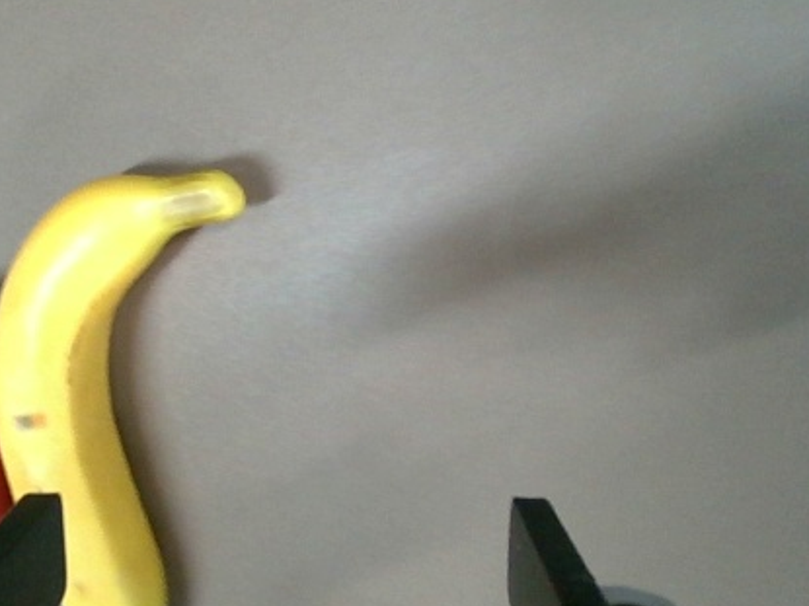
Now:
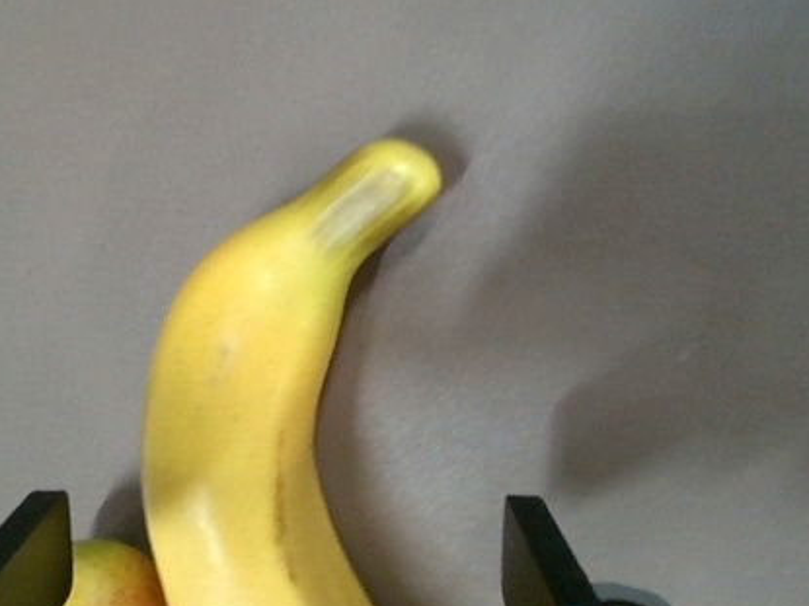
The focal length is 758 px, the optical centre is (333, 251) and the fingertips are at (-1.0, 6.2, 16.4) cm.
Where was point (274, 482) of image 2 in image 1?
[79, 327]
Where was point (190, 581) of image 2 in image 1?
[8, 359]
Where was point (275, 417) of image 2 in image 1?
[95, 293]
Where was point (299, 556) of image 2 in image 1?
[78, 371]
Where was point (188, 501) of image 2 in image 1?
[24, 316]
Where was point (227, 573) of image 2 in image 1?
[31, 364]
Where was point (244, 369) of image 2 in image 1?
[89, 259]
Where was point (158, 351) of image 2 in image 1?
[36, 231]
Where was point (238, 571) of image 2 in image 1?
[39, 366]
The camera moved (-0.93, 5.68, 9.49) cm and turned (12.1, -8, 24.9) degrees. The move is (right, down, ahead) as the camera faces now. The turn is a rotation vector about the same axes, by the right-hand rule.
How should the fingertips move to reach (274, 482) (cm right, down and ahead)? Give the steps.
In image 1: (79, 327)
Lens distortion: small
Corrected for the turn = (79, 327) rotated by (-12.1, 8, -24.9) degrees = (269, 567)
Disparity in y = 567 - 482 = 85 px
Pixels from centre = 567 - 251 = 316 px
Depth = (focal length * move down - pixels from centre * move ahead) / disparity = (758 * 5.68 - 316 * 9.49) / 85 = (4305.44 - 2998.84) / 85 = 1306.6 / 85 = 15.4 cm
Right of the camera = (x - centre x) * depth / focal length = (274 - 333) * 15.4 / 758 = -1.2 cm
Down from the camera = (y - centre y) * depth / focal length = (482 - 251) * 15.4 / 758 = 4.7 cm
Offset = (right, down, depth) - fingertips = (-1.2, 4.7, 15.4) - (-1.0, 6.2, 16.4) = (-0.2, -1.5, -1.0) cm
Between the fingers? maybe
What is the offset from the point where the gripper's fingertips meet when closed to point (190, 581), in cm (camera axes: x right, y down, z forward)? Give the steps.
In image 1: (8, 359)
Lens distortion: small
Corrected for the turn = (8, 359) rotated by (-12.1, 8, -24.9) degrees = (217, 628)
Disparity in y = 628 - 581 = 47 px
Pixels from centre = 628 - 251 = 377 px
Depth = (focal length * move down - pixels from centre * move ahead) / disparity = (758 * 5.68 - 377 * 9.49) / 47 = (4305.44 - 3577.73) / 47 = 727.71 / 47 = 15.5 cm
Right of the camera = (x - centre x) * depth / focal length = (190 - 333) * 15.5 / 758 = -2.9 cm
Down from the camera = (y - centre y) * depth / focal length = (581 - 251) * 15.5 / 758 = 6.7 cm
Offset = (right, down, depth) - fingertips = (-2.9, 6.7, 15.5) - (-1.0, 6.2, 16.4) = (-1.9, 0.5, -0.9) cm
Between the fingers? yes
